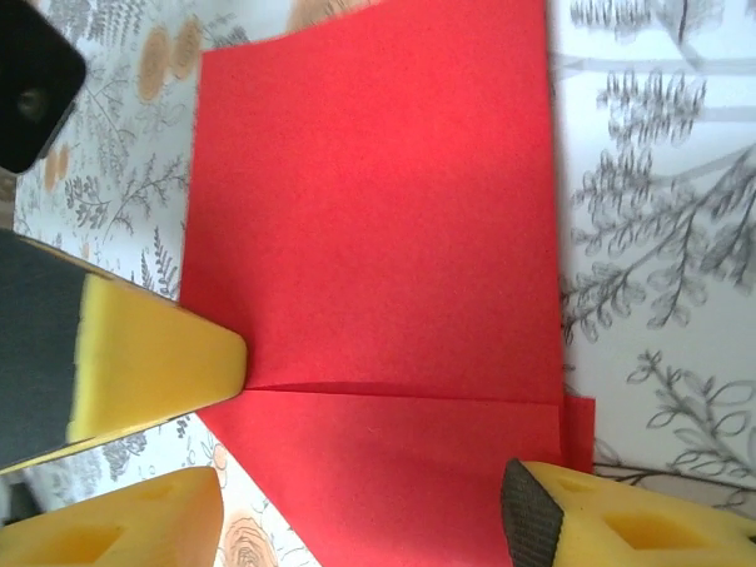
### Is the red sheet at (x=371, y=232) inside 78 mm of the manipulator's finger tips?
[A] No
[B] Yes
[B]

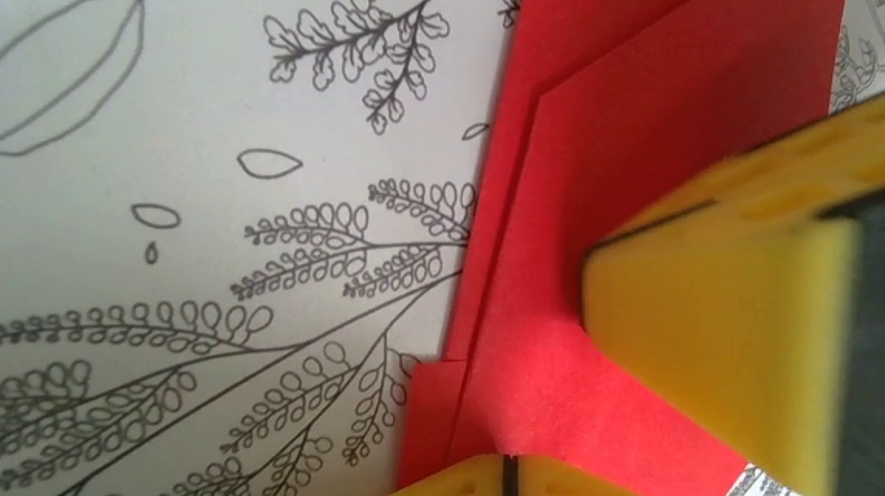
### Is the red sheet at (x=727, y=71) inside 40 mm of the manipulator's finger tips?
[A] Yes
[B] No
[B]

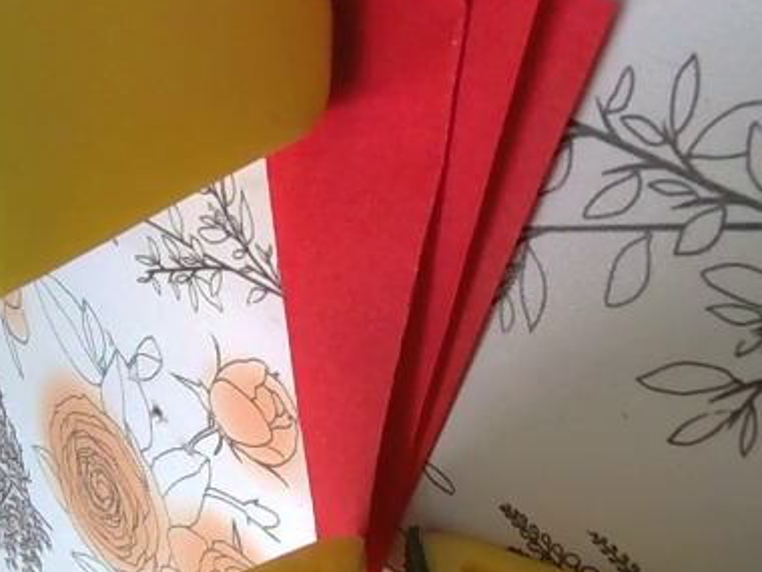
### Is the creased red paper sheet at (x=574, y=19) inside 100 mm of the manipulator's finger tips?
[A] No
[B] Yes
[B]

